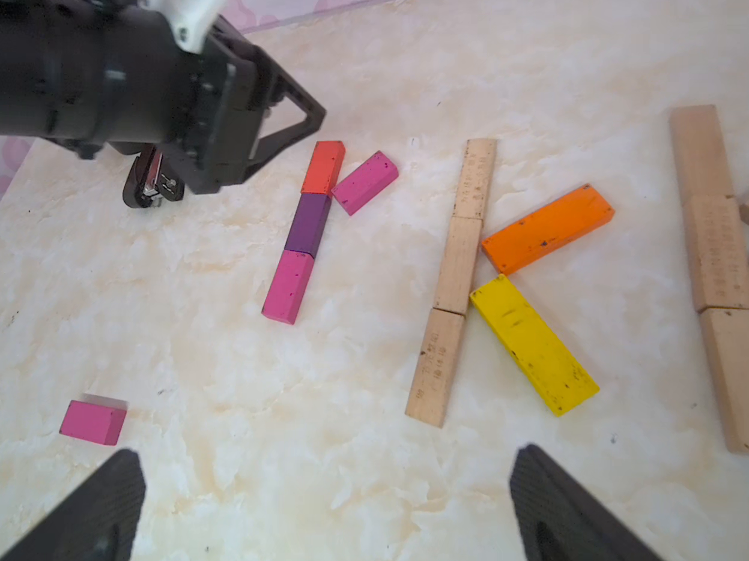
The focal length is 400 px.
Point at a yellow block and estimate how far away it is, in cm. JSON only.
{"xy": [533, 345], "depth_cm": 27.3}
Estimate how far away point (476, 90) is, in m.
0.403
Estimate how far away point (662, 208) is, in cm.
29.5
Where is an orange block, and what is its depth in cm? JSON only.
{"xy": [548, 228], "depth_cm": 30.4}
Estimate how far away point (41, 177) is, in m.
0.623
